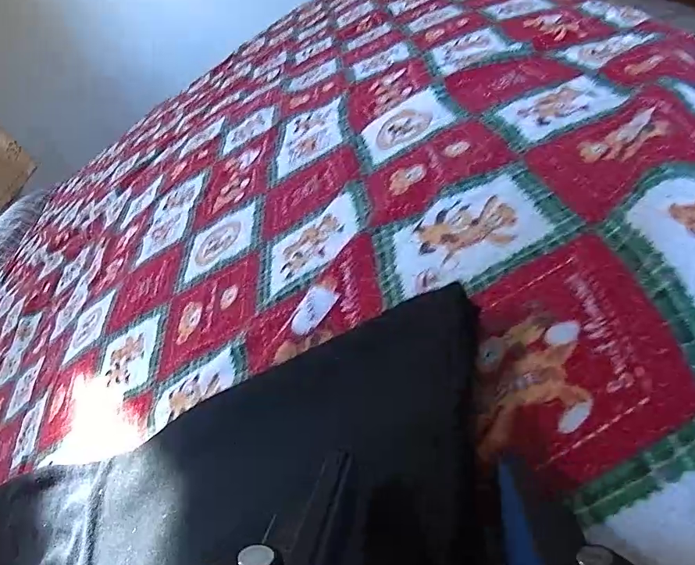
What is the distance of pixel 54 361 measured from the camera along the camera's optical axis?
494 mm

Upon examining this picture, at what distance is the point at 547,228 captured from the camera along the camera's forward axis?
18.3cm

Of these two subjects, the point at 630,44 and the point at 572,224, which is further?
the point at 630,44

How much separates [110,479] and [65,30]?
8.510ft

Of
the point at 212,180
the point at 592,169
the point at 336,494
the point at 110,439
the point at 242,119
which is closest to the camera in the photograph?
the point at 336,494

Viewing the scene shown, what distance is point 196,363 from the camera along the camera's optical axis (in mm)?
307

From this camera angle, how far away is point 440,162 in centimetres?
29.8

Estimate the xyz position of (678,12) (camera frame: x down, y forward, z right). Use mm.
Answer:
(-1392, 1641, 1509)

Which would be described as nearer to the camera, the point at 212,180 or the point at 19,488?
the point at 19,488

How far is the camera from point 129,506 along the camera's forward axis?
0.22 metres

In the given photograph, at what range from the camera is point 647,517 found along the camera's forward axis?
3.11 inches

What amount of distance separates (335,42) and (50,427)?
721mm

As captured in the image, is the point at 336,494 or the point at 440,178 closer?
the point at 336,494

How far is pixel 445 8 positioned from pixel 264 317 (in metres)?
0.59

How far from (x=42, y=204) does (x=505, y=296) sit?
5.908 ft

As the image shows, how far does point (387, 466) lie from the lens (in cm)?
12.3

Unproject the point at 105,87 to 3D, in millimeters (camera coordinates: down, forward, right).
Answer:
(-1057, 2178, -1313)

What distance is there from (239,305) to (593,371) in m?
0.26

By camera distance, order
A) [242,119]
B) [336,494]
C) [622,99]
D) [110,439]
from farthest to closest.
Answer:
[242,119] > [110,439] > [622,99] > [336,494]

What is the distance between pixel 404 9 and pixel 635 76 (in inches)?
23.09

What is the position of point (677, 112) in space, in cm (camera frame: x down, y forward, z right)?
(-9.2, 18.9, 16.0)

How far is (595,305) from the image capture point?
0.442ft

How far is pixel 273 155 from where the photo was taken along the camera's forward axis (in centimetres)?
51.7
